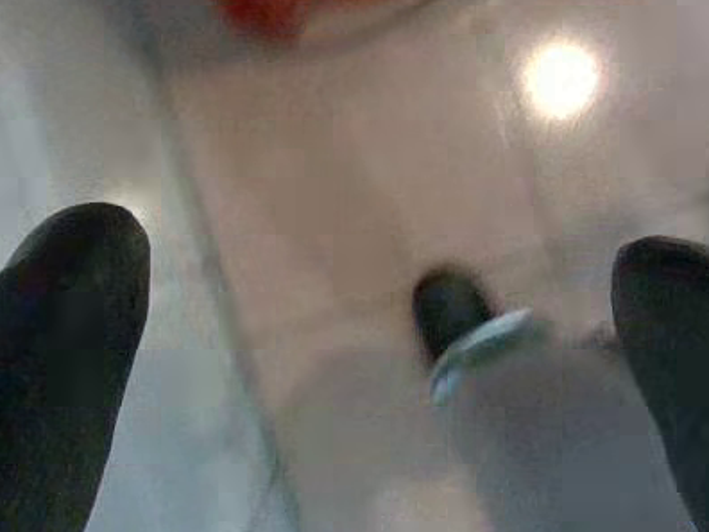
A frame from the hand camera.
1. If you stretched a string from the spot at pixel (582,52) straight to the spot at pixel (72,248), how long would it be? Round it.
58cm
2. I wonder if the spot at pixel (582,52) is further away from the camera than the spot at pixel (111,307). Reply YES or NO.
YES
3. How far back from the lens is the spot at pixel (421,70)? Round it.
61cm
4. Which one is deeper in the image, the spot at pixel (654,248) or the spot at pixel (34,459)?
The spot at pixel (654,248)
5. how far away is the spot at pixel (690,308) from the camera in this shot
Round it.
8cm
